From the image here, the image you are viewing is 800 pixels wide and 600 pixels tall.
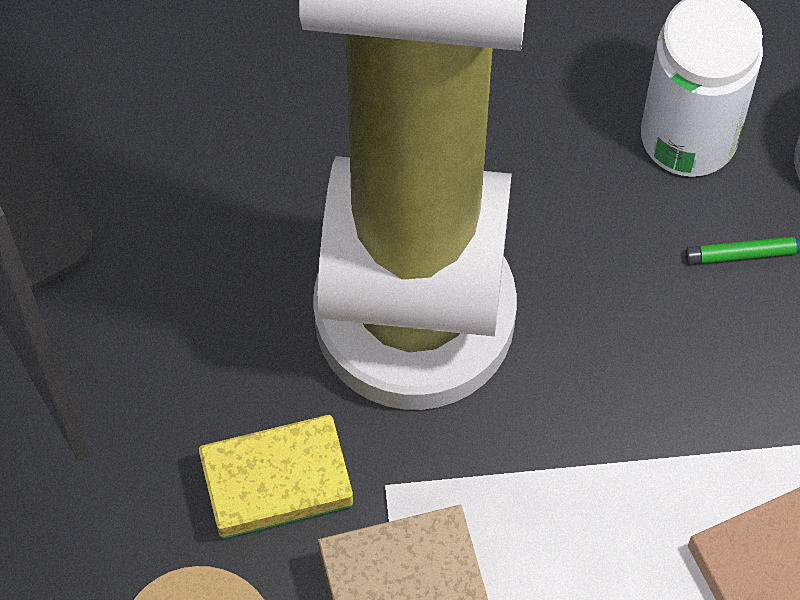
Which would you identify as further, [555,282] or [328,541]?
[555,282]

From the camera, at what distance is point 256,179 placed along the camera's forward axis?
1.625 m

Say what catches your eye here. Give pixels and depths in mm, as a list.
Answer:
- jar [701,85]: 1512 mm
- sponge [276,477]: 1516 mm

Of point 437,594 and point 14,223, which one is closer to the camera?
point 437,594

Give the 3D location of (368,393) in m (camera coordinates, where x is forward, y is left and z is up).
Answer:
(1.551, 0.020, -0.059)

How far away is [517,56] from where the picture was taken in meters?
1.661

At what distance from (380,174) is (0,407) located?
36.0 cm

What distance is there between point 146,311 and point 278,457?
0.143 m

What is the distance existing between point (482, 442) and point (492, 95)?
246mm

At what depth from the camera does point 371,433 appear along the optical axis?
1556mm

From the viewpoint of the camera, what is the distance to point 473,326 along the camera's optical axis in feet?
4.790

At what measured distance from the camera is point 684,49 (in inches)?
59.20

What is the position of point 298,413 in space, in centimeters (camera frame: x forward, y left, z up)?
(156.1, 6.4, -7.2)

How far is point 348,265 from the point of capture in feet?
4.718

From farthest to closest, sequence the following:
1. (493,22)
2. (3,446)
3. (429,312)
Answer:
1. (3,446)
2. (429,312)
3. (493,22)

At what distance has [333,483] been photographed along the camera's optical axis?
1515 mm

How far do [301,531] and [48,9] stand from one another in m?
0.411

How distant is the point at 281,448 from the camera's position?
1524 millimetres
